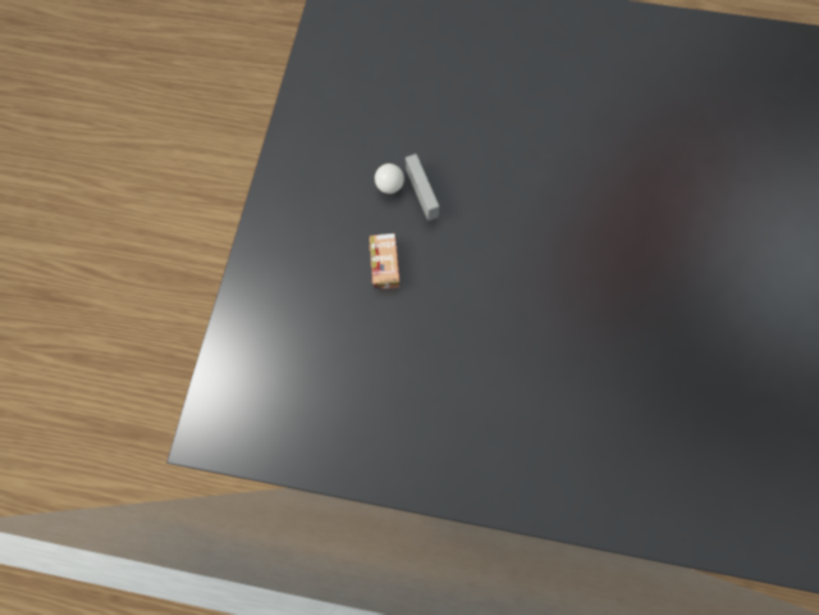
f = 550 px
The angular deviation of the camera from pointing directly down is 17 deg.
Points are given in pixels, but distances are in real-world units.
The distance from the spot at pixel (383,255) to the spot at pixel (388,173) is 12 cm.
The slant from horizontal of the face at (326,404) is 0 deg.
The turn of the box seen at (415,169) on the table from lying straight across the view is 69 deg.
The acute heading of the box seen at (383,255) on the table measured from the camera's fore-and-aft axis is 2 deg.
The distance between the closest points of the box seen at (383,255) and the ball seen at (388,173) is 7 cm.
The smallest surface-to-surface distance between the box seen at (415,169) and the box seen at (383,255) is 6 cm.
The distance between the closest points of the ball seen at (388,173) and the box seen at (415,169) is 1 cm.
